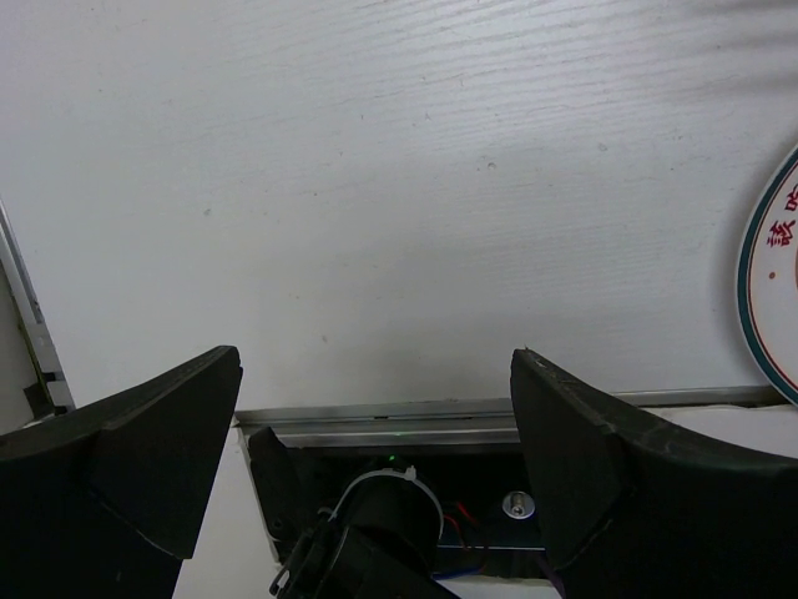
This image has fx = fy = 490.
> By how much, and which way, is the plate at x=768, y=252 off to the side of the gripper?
Right by 7.1 inches
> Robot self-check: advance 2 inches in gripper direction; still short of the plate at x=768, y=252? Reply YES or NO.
YES
